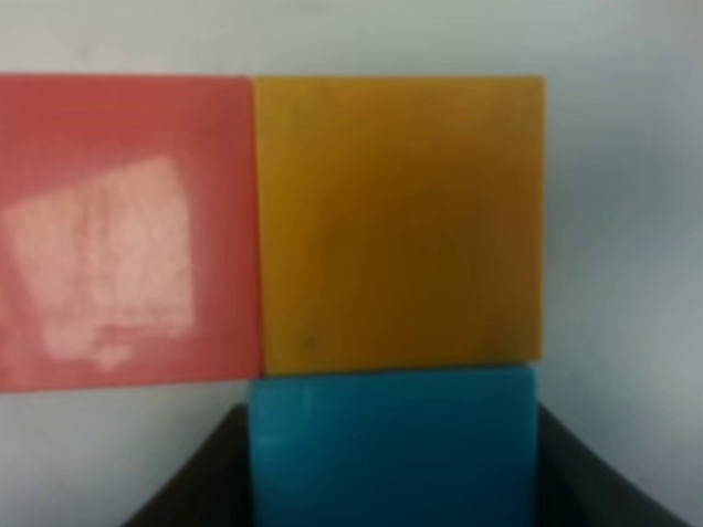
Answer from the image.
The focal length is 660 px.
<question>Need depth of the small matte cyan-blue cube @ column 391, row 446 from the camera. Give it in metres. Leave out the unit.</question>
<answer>0.101</answer>
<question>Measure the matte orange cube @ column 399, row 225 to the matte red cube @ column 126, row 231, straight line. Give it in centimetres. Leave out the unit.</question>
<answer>3.9</answer>
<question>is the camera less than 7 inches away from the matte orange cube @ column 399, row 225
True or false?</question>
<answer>true</answer>
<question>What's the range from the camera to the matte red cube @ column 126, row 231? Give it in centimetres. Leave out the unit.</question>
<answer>9.6</answer>
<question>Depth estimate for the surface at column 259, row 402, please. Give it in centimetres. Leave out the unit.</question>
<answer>9.8</answer>
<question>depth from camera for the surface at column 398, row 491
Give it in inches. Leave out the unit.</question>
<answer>4.0</answer>
